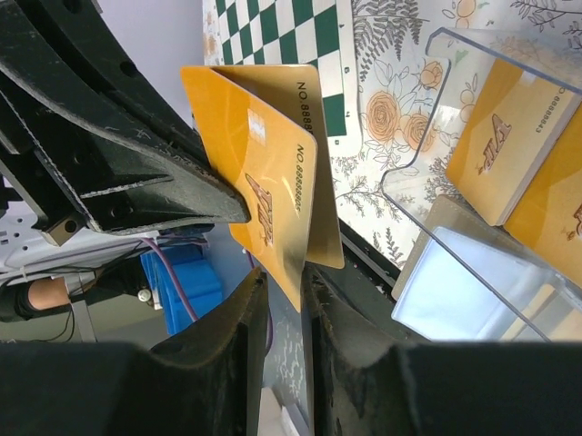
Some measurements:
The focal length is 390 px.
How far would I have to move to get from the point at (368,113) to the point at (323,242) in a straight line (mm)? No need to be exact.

215 millimeters

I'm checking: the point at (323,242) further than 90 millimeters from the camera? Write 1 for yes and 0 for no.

1

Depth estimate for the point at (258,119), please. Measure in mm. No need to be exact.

124 millimeters

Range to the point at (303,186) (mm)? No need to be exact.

121 millimeters

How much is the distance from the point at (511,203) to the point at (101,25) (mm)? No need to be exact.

216 millimeters

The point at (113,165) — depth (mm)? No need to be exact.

178 millimeters

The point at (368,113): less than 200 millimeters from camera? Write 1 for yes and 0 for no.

0

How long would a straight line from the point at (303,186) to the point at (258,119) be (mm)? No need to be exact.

26 millimeters

